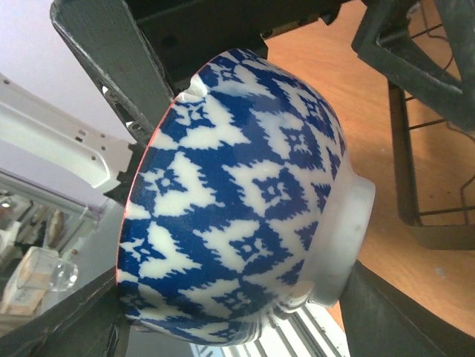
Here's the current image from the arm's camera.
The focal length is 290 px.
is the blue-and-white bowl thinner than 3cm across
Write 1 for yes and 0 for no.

0

